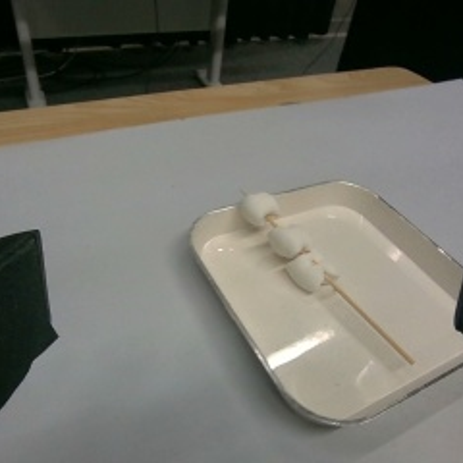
Tell me how far into the scene the white tray @ (340, 375) sits, measured from the camera. Answer in metres. Format: JSON
=> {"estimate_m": 0.216}
Tell me how far into the scene the thin wooden skewer @ (272, 217) sits, measured from the camera. Answer in metres. Format: JSON
=> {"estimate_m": 0.282}
Tell me how far into the scene the white marshmallow @ (290, 242) sits, measured from the camera. Answer in metres. Format: JSON
=> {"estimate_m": 0.255}
How wide must the gripper open to fit around the white marshmallow @ (290, 242) in metres? Format: JSON
=> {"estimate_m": 0.025}
